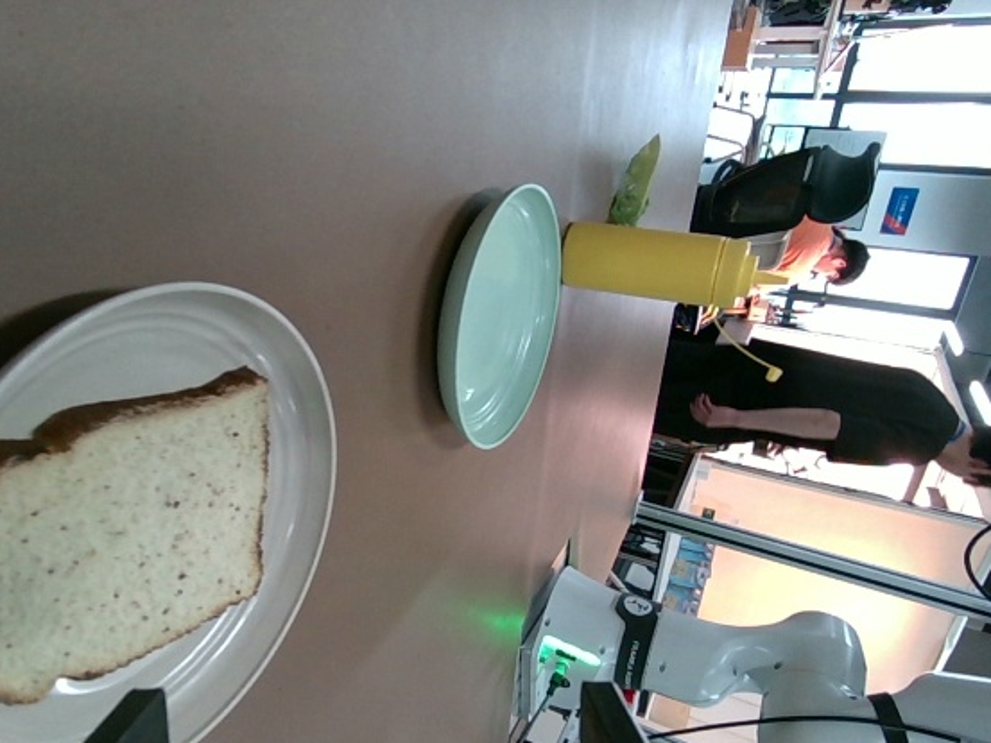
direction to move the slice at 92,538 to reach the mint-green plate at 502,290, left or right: right
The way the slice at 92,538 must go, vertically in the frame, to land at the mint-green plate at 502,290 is up.
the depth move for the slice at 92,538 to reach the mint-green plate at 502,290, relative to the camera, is farther
